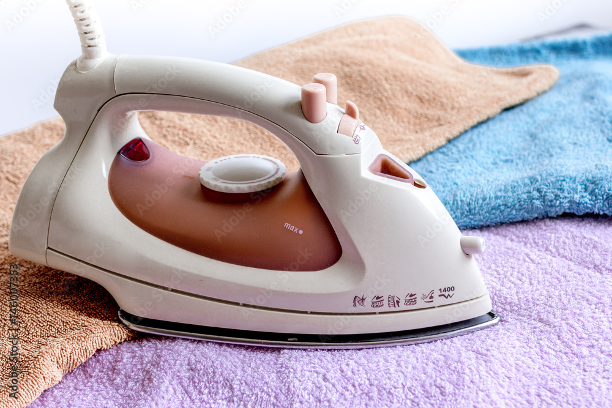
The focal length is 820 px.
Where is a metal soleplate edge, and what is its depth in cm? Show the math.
Position in the image: (305, 339)
Edge pixels: (122, 321), (498, 321)
Size in the image = 498 − 122 = 376 px
Physical size ≈ 21.9 cm
Depth = focal length × physical size / size in the image = 820 × 21.9 / 376 = 47.8 cm
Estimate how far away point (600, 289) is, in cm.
50.1
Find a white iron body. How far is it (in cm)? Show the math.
Position in the image: (222, 290)
Edge pixels: (42, 158), (483, 283)
Size in the image = √((483 − 42)² + (283 − 158)²) = 458 px
Physical size ≈ 26.2 cm
Depth = focal length × physical size / size in the image = 820 × 26.2 / 458 = 46.9 cm
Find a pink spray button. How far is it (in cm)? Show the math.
Position in the image: (314, 103)
Edge pixels: (312, 84), (316, 122)
Size in the image = √((316 − 312)² + (122 − 84)²) = 38 px
Physical size ≈ 2.1 cm
Depth = focal length × physical size / size in the image = 820 × 2.1 / 38 = 45.3 cm
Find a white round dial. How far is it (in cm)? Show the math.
Position in the image: (242, 173)
Edge pixels: (199, 176), (286, 170)
Size in the image = √((286 − 199)² + (176 − 170)²) = 87 px
Physical size ≈ 5.3 cm
Depth = focal length × physical size / size in the image = 820 × 5.3 / 87 = 50.0 cm
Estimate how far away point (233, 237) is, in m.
0.480
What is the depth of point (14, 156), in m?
0.658
